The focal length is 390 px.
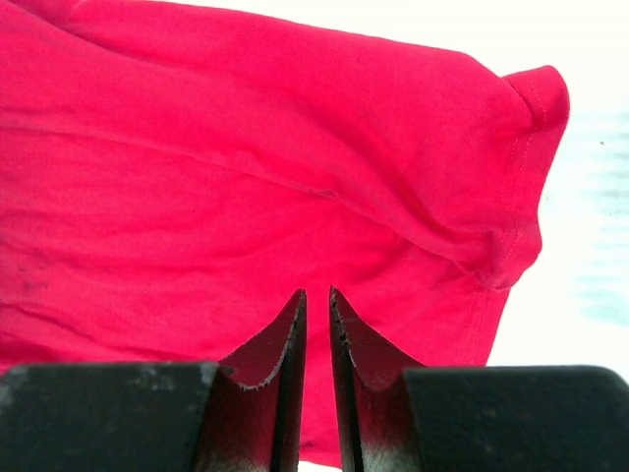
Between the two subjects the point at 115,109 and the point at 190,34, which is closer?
the point at 190,34

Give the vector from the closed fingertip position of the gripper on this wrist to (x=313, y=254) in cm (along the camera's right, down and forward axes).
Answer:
(-0.5, -1.0, 10.9)

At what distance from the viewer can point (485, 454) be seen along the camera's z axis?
0.096ft

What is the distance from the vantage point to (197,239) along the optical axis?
0.887 ft

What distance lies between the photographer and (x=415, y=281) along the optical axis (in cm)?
23.8

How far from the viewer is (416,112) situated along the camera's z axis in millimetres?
198

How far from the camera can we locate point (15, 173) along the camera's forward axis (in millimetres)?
281

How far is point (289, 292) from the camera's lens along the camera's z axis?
0.883 feet

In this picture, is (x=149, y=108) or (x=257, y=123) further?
(x=149, y=108)

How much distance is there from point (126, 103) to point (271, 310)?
165 millimetres

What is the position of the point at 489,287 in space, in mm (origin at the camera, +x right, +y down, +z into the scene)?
(97, 26, 223)

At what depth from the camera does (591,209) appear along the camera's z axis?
0.226 m

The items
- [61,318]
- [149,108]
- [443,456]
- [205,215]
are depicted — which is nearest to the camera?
[443,456]

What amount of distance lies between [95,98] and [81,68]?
18mm

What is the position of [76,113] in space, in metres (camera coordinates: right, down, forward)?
(-0.165, -0.086, 0.256)

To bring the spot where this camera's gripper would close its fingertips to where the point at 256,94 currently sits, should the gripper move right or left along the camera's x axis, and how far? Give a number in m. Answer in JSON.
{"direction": "left", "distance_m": 0.035}

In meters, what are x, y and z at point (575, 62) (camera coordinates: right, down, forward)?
(0.137, -0.097, 0.206)

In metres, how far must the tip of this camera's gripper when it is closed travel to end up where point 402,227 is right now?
0.089

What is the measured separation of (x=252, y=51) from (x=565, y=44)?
170 millimetres

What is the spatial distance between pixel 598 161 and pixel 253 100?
0.651 feet

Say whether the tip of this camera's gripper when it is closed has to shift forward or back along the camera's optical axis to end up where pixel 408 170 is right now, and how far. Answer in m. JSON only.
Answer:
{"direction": "forward", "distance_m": 0.058}

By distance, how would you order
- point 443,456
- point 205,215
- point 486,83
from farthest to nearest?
point 205,215
point 486,83
point 443,456

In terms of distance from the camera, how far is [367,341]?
0.304 ft

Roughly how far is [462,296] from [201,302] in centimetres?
18.1

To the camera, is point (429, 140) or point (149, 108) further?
point (149, 108)

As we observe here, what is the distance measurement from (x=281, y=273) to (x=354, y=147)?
10.3 cm

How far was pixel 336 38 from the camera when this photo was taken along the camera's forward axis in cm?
20.3
